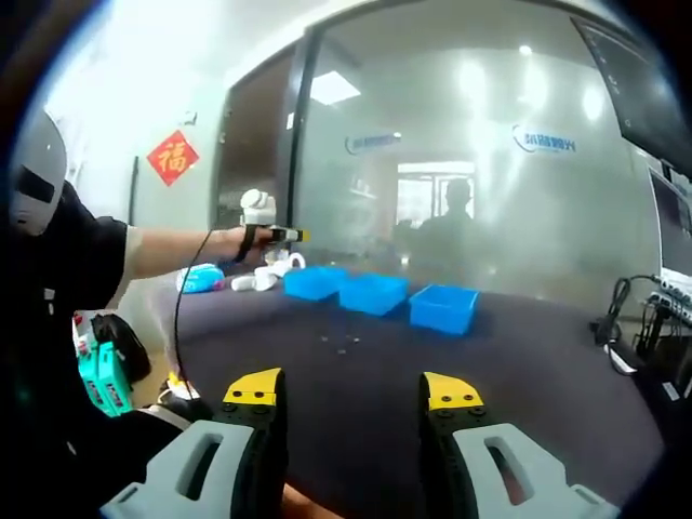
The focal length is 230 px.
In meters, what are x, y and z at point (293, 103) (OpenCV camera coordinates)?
(-0.324, -0.829, 0.908)

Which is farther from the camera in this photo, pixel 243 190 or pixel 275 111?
pixel 243 190

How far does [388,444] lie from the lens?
0.501 ft

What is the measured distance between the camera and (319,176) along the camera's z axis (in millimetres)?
938

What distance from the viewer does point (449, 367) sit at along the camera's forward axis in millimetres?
273

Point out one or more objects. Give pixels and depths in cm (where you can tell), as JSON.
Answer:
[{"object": "blue logos", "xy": [546, 141]}, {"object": "red diamond sign", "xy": [173, 158]}, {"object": "dark table", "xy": [519, 368], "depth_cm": 24.3}]

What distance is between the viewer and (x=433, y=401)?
0.077m

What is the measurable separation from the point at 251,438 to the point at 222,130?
2052mm

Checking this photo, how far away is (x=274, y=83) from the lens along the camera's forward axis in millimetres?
1075

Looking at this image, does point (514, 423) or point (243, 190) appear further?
point (243, 190)

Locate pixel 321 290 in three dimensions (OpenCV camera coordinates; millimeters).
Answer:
(-87, 55, 548)

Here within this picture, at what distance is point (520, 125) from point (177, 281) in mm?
1154

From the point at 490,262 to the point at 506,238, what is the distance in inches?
3.71

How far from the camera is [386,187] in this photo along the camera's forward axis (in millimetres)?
793

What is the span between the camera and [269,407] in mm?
71

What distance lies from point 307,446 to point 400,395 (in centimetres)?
11.8

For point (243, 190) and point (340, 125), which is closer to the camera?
point (340, 125)

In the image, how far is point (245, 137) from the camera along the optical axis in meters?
1.261
